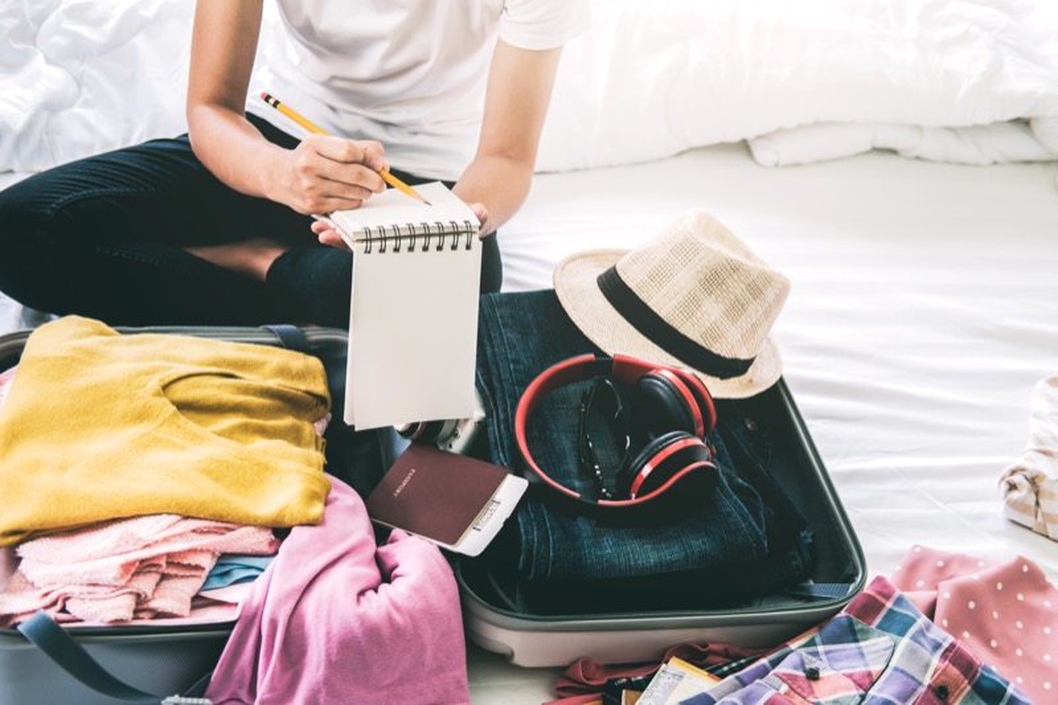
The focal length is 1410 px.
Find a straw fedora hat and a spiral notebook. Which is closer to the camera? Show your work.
Straw fedora hat: pixel (681, 303), depth: about 144.1 cm
Spiral notebook: pixel (410, 308), depth: about 128.2 cm
Depths: 128.2 < 144.1
Answer: spiral notebook
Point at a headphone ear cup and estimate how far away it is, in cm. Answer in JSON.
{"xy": [648, 460], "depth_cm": 127.3}
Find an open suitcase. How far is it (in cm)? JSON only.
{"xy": [665, 618], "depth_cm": 124.7}
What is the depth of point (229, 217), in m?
1.61
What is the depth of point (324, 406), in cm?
138.3
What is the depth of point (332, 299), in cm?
150.7
